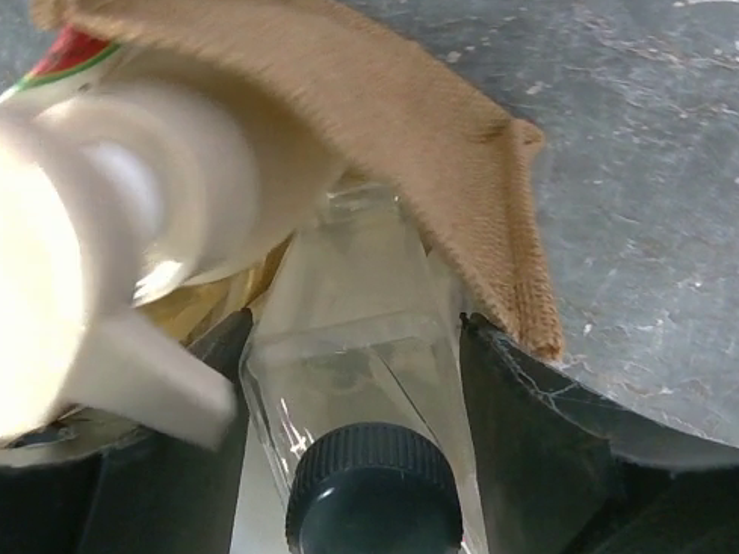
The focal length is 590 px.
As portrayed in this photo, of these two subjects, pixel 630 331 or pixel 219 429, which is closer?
pixel 219 429

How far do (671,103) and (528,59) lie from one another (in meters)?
0.062

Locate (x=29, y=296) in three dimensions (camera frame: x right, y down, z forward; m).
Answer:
(-0.044, 0.003, 0.076)

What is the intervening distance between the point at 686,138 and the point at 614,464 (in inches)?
8.87

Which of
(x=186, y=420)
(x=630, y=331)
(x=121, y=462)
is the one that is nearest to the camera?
(x=121, y=462)

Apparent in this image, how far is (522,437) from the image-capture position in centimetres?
9.5

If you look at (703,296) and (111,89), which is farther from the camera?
(703,296)

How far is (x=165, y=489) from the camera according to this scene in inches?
3.10

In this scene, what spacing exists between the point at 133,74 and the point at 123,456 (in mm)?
91

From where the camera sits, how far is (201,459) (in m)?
0.096

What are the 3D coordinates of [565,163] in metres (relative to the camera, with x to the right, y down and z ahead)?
(0.086, -0.050, 0.257)

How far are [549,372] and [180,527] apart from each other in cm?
6.5

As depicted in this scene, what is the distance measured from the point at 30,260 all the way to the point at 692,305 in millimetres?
279

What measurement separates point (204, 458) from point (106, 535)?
37mm

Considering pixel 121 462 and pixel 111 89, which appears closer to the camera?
pixel 121 462

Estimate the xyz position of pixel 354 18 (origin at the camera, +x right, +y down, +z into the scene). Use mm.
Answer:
(-6, -106, 239)

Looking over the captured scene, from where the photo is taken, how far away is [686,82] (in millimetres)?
236

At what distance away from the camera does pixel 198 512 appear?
0.095 m

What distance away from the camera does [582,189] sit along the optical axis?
260 mm

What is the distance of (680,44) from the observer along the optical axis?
0.231 m

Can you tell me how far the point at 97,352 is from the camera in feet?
0.257

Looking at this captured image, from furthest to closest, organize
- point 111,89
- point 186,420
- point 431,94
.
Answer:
1. point 431,94
2. point 111,89
3. point 186,420

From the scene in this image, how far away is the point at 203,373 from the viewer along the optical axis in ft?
0.321
